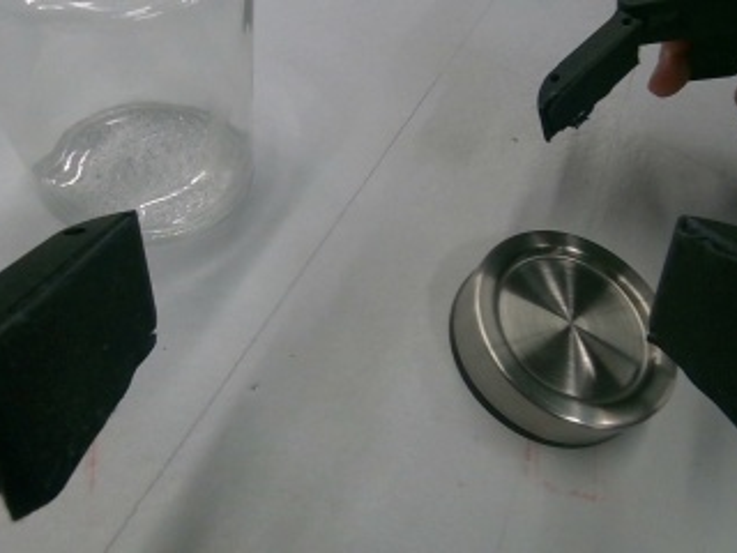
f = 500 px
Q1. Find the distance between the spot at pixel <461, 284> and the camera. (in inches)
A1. approx. 7.3 inches

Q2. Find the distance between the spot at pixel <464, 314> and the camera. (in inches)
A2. approx. 6.5 inches

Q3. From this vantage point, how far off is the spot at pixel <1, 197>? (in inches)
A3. approx. 6.6 inches

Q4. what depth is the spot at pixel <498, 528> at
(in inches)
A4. approx. 5.6 inches

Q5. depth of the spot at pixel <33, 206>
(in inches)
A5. approx. 6.7 inches

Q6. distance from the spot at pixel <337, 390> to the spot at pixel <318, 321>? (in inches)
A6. approx. 1.0 inches

